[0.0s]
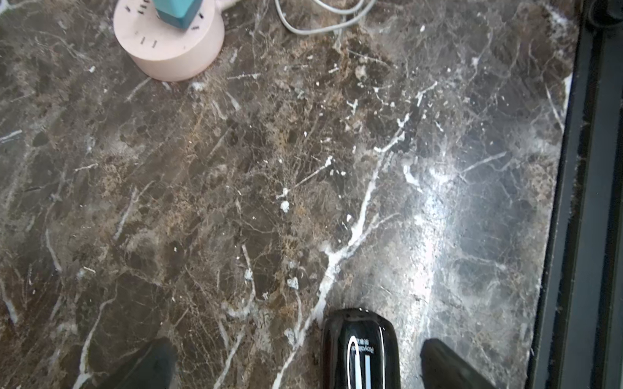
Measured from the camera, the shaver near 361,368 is 171 millimeters away.
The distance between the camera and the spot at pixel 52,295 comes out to 210 millimeters.
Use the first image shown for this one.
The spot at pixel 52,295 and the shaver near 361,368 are 269 millimeters apart.
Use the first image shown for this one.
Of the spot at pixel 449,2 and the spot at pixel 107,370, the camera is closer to the spot at pixel 107,370.
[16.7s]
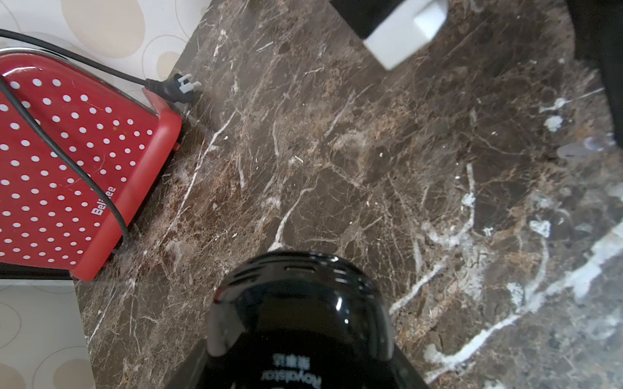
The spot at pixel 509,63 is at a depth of 193 millimeters.
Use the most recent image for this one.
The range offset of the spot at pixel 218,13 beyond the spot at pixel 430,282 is 230 millimeters.
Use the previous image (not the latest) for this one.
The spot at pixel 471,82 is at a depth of 260 millimeters.
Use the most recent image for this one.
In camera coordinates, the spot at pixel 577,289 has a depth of 146 millimeters.
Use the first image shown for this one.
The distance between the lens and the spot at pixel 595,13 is 272 millimeters.
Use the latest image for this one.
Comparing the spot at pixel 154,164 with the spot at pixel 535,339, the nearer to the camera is the spot at pixel 535,339.
